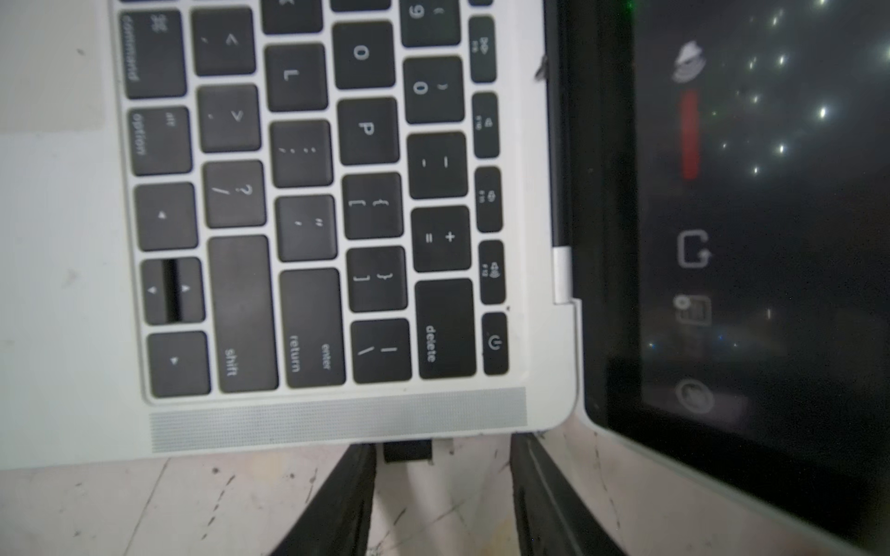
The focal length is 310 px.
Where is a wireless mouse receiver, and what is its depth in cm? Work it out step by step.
Position in the image: (407, 451)
Endpoints: (383, 452), (432, 449)
Apparent size = √((432 - 383)² + (452 - 449)²) = 49 px
True size ≈ 1.4 cm
Distance = focal length × true size / apparent size = 310 × 1.4 / 49 = 8.9 cm
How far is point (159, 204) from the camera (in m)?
0.085
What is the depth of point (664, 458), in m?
0.072
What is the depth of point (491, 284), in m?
0.088
